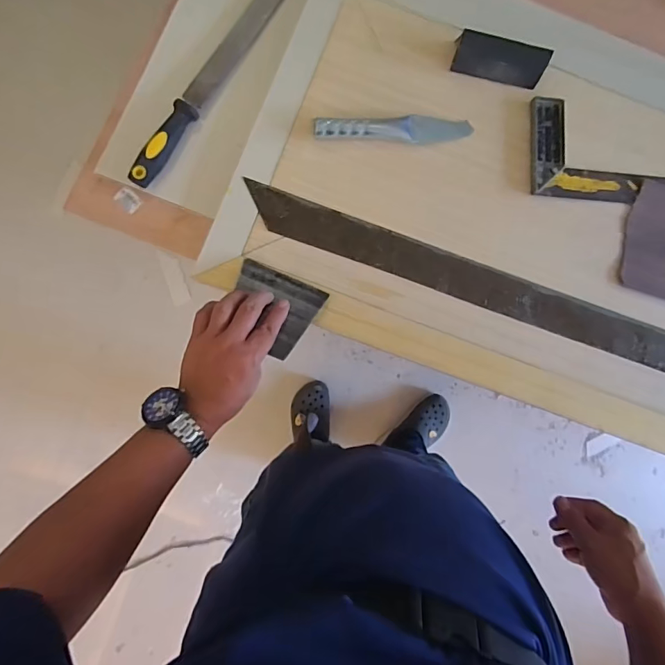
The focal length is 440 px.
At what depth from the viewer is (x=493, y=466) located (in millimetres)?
1328

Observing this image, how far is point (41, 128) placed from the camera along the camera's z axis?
4.704 ft

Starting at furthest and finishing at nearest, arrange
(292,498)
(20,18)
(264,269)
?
1. (20,18)
2. (264,269)
3. (292,498)

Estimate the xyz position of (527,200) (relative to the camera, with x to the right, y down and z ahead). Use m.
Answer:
(0.250, -0.172, 0.550)

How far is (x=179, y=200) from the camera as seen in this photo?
521 mm

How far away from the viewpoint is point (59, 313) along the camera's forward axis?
192.9cm

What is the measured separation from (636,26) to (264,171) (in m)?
0.60

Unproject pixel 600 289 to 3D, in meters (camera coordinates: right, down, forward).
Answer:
(0.337, -0.057, 0.549)

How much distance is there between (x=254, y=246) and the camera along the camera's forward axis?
51.5 cm

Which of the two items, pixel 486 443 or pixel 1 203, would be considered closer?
pixel 486 443

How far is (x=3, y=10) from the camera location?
49.28 inches

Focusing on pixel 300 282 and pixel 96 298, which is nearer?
pixel 300 282

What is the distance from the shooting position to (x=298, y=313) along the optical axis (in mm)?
501

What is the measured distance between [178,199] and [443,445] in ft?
3.42

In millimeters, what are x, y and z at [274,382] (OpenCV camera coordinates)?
(-168, 138, 1293)

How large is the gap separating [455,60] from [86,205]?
1.614ft

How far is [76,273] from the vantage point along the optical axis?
71.19 inches

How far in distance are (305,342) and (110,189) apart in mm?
830

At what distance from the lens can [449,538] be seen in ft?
1.08

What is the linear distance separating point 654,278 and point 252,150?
52.4 cm

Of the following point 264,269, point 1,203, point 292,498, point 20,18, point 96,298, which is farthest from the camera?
point 96,298

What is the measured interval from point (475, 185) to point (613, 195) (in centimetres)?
17.7
